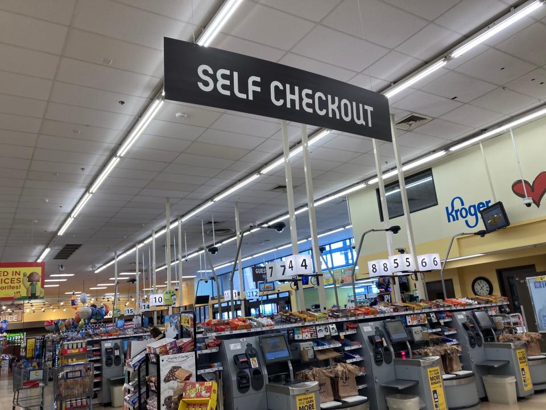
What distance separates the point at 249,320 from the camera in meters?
5.11

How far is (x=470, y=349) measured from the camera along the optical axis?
6.26 meters

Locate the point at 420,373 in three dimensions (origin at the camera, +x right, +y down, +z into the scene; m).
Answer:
(1.77, 2.02, 5.17)

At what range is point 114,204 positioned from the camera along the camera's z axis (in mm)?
12148

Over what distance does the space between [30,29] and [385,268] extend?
658 cm

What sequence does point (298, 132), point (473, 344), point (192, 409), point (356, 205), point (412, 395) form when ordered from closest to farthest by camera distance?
point (192, 409), point (412, 395), point (473, 344), point (298, 132), point (356, 205)

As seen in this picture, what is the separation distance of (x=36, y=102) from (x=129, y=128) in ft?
5.24

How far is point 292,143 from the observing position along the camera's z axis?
9.41 meters

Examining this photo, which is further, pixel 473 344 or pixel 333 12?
pixel 473 344

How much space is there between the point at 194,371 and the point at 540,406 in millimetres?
4729

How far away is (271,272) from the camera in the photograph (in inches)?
298

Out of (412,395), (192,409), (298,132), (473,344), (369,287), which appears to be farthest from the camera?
(369,287)

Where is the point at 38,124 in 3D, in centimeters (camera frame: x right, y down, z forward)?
(-400, -136, 734)

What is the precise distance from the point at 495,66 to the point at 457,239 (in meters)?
4.56

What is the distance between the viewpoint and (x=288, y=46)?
5.88 meters

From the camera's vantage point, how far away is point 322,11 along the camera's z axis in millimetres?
5262

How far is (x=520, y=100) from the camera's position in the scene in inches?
319

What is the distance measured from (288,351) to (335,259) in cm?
1509

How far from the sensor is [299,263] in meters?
7.20

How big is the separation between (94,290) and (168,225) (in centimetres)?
2447

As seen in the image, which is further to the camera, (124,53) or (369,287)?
(369,287)

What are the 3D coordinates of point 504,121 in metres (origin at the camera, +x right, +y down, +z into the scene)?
(4.85, -1.74, 9.02)

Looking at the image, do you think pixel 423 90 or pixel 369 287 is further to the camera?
pixel 369 287
